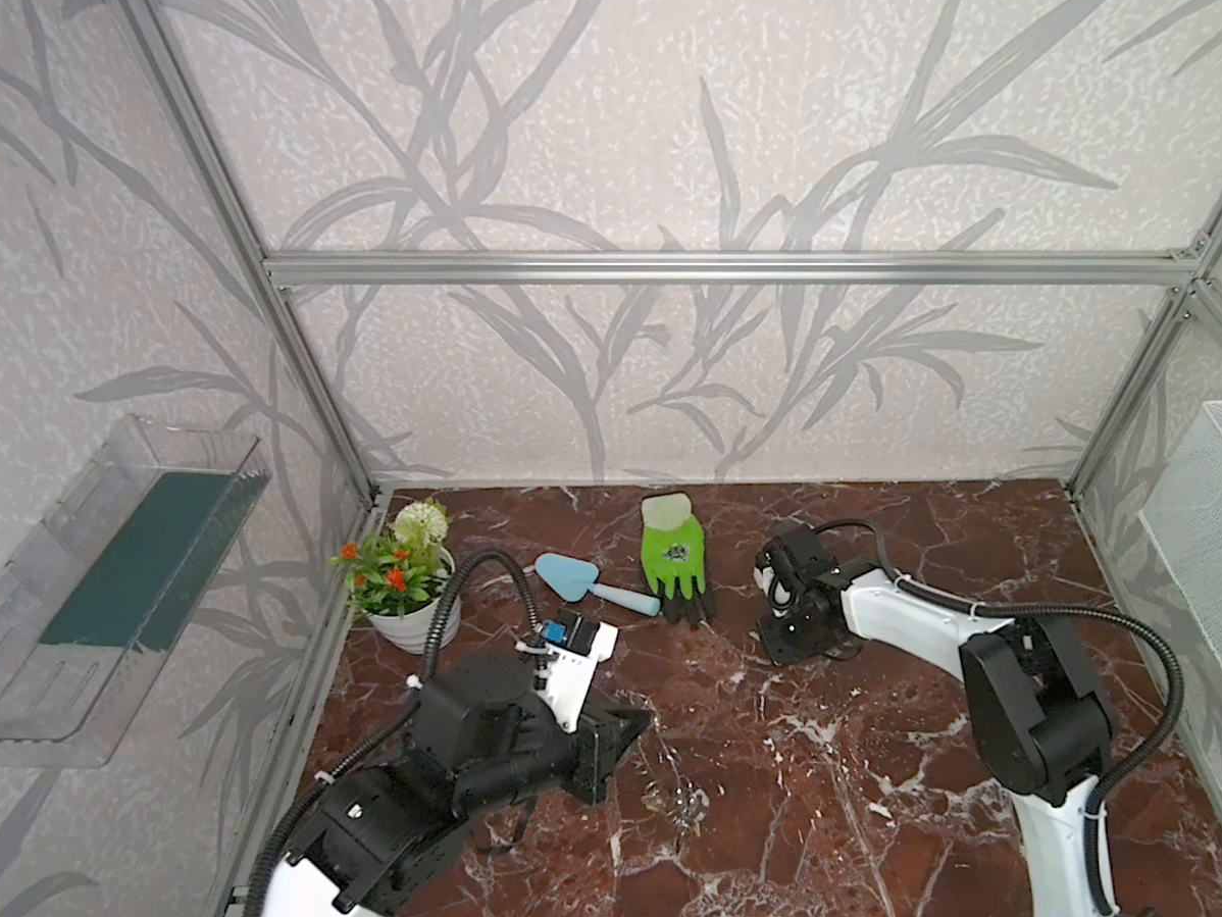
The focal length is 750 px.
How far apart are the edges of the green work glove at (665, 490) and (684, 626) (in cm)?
24.2
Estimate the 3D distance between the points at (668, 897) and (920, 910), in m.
0.276
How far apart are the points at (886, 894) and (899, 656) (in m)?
0.319
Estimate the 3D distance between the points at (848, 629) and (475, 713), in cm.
40.5
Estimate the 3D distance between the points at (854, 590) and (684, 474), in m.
0.574
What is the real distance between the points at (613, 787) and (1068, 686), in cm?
54.0
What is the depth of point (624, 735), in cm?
66.9
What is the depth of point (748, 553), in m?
1.144
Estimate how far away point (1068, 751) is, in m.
0.568
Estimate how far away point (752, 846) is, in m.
0.864
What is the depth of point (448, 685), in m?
0.500
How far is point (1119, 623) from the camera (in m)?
0.543
